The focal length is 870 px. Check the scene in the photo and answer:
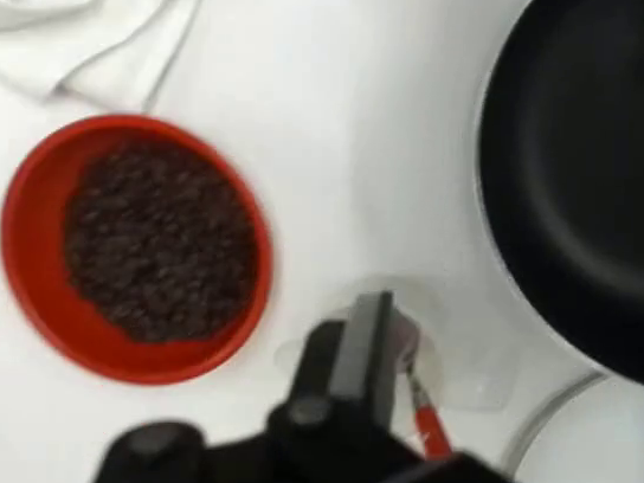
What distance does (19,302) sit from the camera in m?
0.546

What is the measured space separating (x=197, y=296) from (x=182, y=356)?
3.7 centimetres

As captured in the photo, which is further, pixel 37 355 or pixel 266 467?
pixel 37 355

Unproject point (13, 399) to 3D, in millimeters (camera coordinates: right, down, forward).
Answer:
(-201, 105, 622)

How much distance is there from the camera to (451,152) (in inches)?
20.34

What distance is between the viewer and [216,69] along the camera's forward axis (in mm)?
537

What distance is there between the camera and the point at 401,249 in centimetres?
53.7

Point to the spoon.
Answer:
[430,431]

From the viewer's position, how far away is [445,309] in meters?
0.539

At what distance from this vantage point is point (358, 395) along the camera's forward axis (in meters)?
0.123

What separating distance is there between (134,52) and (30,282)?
149mm

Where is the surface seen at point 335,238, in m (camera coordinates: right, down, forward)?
(0.009, -0.002, 0.545)

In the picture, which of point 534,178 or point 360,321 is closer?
point 360,321

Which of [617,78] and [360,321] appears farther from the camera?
[617,78]

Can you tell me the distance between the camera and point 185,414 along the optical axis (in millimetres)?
597

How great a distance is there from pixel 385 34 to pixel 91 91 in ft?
0.587

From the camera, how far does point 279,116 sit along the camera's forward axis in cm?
53.5

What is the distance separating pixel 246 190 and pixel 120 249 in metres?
0.106
